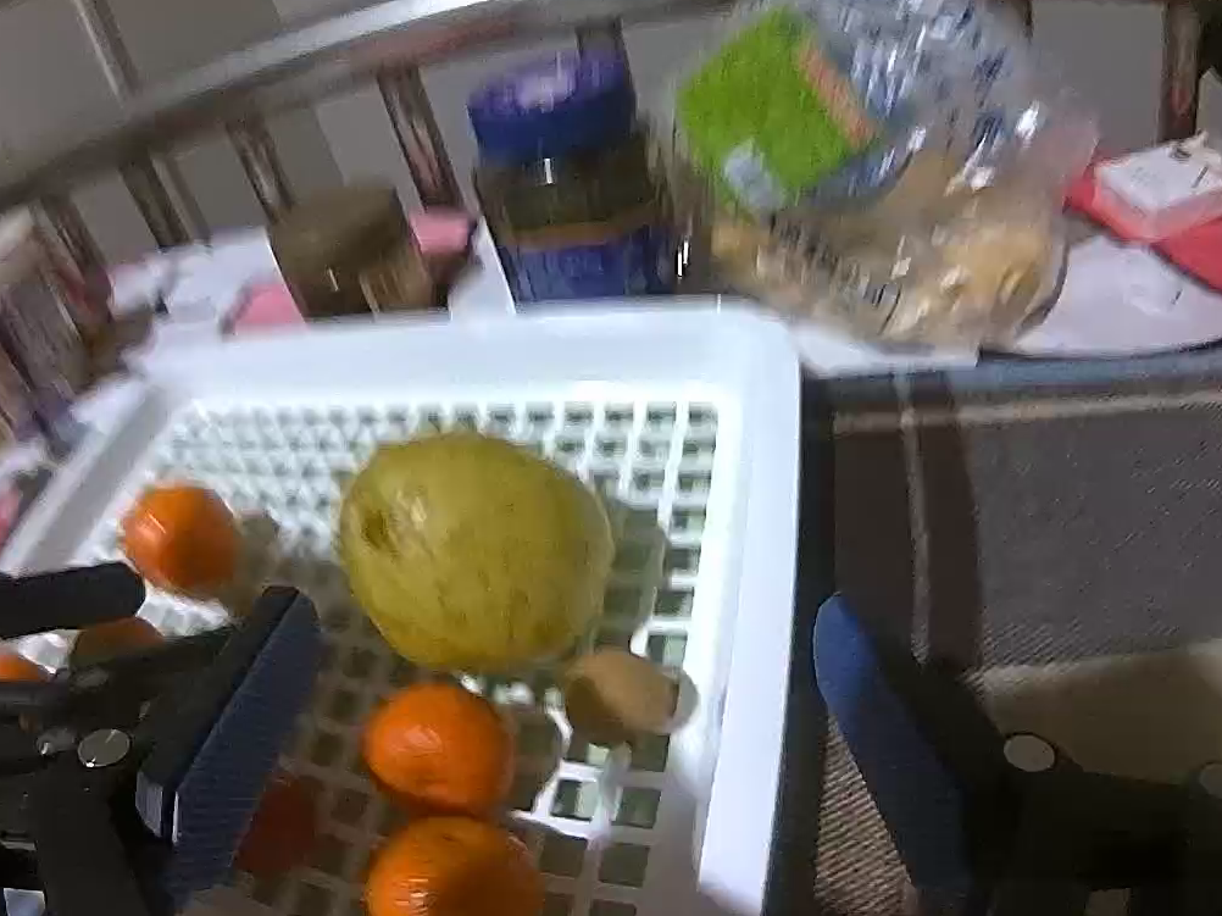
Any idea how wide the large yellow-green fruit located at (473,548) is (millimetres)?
Something like 68 mm.

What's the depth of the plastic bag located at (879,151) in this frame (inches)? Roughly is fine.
About 10 in from the camera.

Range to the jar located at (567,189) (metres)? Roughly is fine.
Maybe 0.26 m.

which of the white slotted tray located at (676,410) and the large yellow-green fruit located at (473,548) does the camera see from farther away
The white slotted tray.

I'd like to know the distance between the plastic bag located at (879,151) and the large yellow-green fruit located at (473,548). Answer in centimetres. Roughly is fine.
It's about 20 cm.

